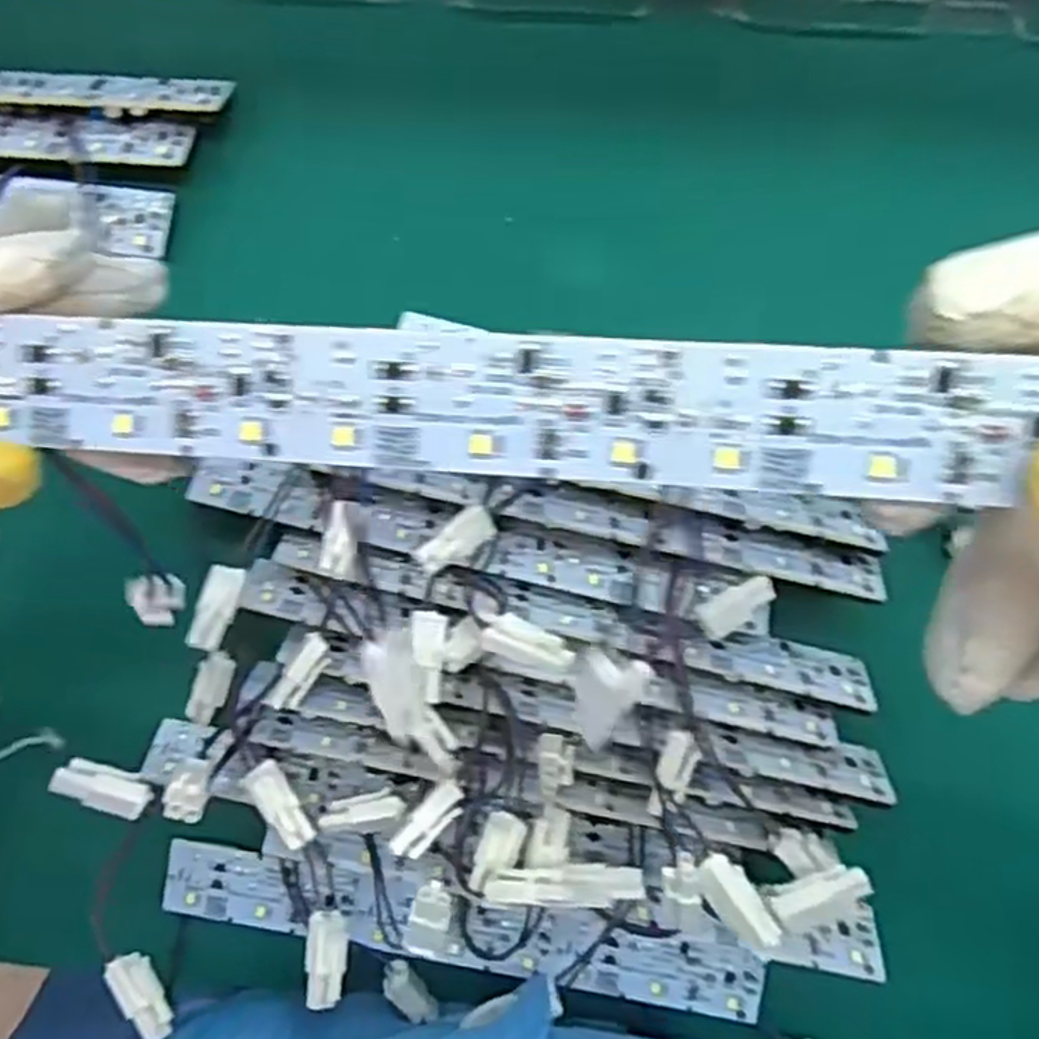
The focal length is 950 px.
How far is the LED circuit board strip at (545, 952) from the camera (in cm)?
30.7
